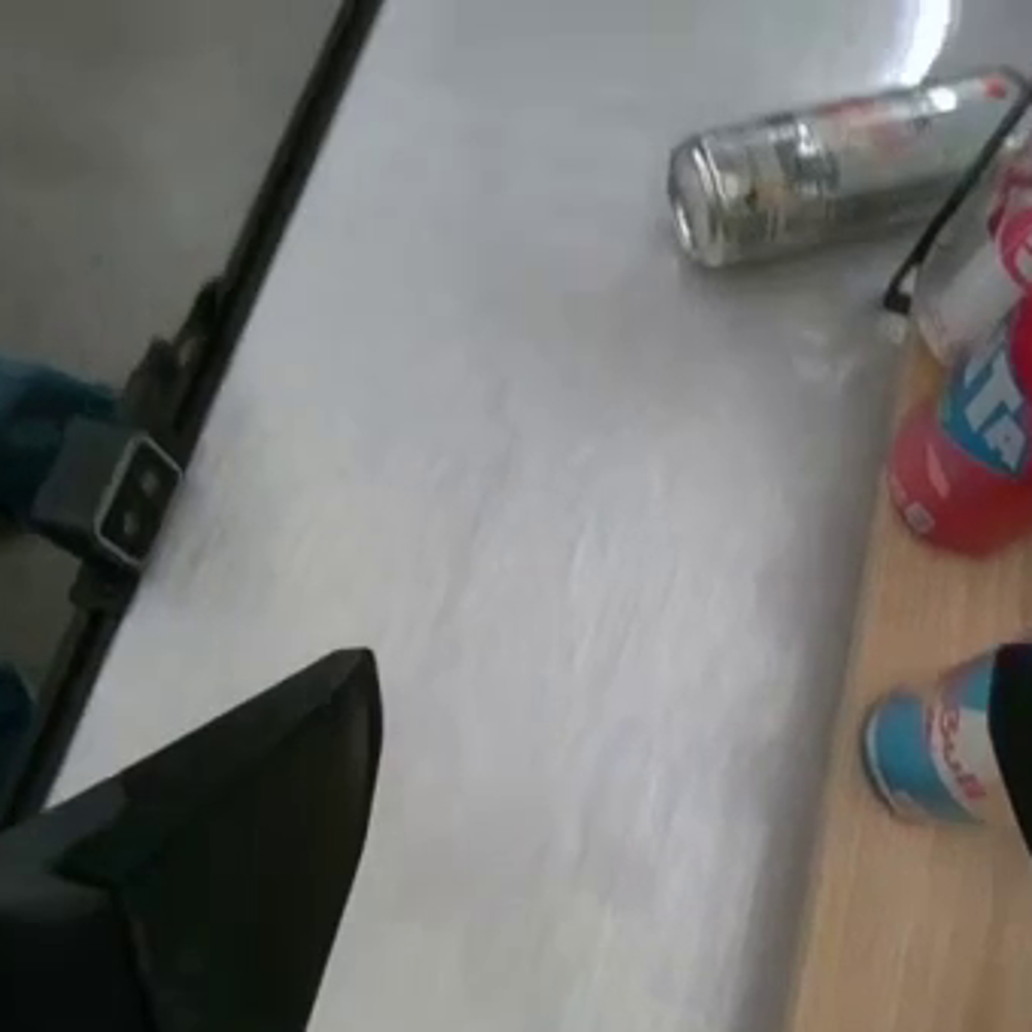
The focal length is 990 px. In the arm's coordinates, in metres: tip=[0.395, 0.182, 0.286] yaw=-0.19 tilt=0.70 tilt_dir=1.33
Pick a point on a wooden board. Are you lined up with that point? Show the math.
Wooden board: at (939, 984)
Where the gripper would land, going straight down: (584, 846)
Error right in the picture ≈ 0.118 m
Error up in the picture ≈ -0.047 m
Picture right, in the arm's axes = (cos(yaw), sin(yaw)) = (cos(-0.19), sin(-0.19)) = (0.982, -0.189)
Picture up, in the arm's axes = (-sin(yaw), cos(yaw)) = (0.189, 0.982)
Move = error right × picture right + error up × picture up = 0.118 × (0.982, -0.189) + (-0.047) × (0.189, 0.982) = (0.107, -0.068) m
New position = tip + move = (0.395, 0.182) + (0.107, -0.068) = (0.502, 0.114) m
Length of the move = √(0.107² + (-0.068)²) = 0.127 m
Lined up (within 0.02 m)? 0.127 ≥ 0.02, so no
